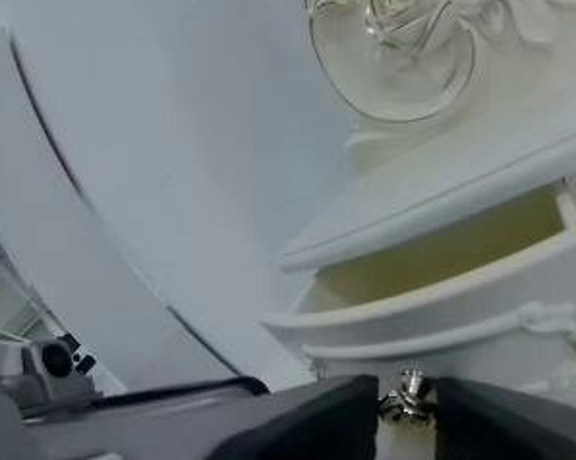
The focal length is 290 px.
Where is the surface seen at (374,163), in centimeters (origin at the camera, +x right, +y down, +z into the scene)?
(7.4, -6.1, 25.3)

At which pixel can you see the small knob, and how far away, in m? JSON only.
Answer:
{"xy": [404, 395], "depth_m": 0.089}

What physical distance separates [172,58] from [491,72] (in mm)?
393

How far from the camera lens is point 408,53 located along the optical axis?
179 mm

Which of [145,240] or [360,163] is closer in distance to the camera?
[360,163]

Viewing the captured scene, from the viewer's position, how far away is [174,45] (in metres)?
0.370

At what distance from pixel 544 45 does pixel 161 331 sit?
3.376 ft

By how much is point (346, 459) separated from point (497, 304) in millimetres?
70

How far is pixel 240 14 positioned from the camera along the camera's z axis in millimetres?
294

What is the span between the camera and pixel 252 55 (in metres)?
0.311

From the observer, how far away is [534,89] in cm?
14.0

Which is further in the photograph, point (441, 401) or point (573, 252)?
point (441, 401)

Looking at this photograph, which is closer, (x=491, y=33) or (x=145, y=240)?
(x=491, y=33)

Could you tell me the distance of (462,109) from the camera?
0.178 metres

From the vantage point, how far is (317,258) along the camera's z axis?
0.513 feet

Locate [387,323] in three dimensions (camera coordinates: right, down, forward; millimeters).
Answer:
(33, 34, 96)

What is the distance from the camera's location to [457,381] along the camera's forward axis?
0.077 metres

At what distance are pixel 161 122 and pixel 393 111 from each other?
0.384 metres

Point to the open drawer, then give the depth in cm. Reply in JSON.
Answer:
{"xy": [466, 300], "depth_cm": 7.6}
